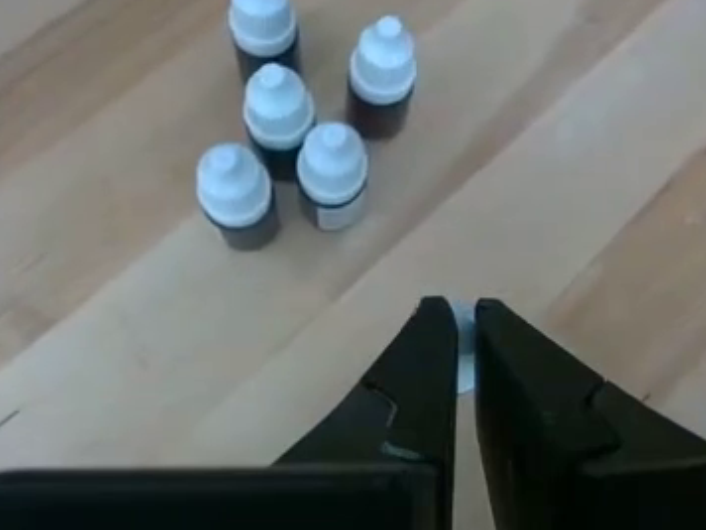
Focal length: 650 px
<question>How wide does the small bottle at [383, 58] measure, in cm?</question>
<answer>1.7 centimetres wide.</answer>
